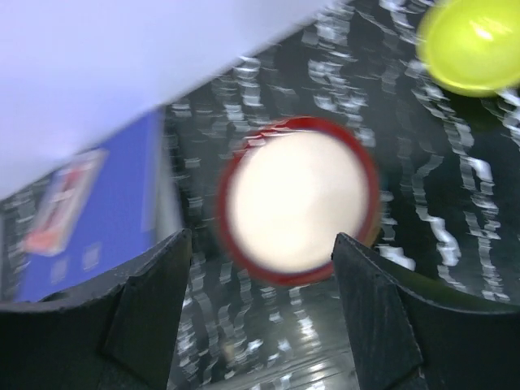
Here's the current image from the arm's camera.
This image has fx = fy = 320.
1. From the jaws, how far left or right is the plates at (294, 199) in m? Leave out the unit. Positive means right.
0.041
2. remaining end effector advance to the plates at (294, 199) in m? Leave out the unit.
0.171
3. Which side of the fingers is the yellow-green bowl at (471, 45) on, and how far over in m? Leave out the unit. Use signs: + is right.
0.220
